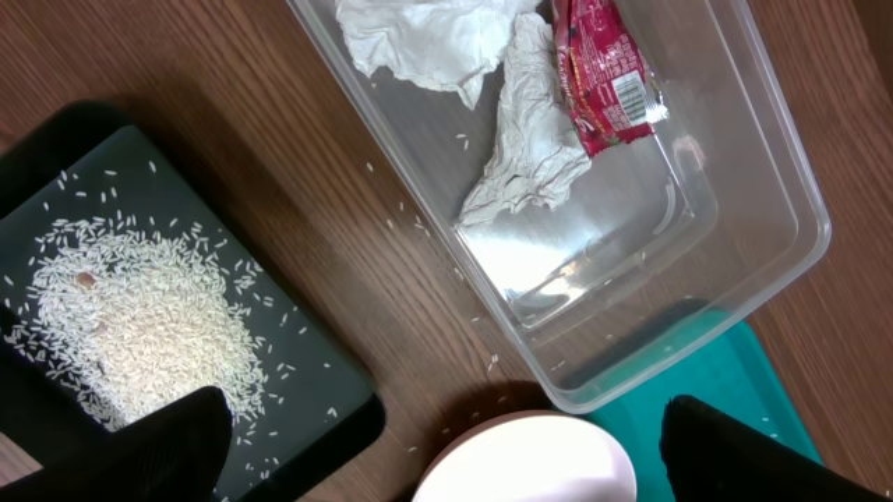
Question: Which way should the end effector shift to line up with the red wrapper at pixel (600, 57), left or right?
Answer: right

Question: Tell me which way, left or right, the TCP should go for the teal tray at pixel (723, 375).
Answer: right

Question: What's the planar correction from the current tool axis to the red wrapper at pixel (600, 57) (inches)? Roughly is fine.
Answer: right: 4, up: 2

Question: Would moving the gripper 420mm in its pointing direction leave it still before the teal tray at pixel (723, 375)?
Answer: No

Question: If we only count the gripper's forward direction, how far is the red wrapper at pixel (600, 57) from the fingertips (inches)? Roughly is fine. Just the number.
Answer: 9

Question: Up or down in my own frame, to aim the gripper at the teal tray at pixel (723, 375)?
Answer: down

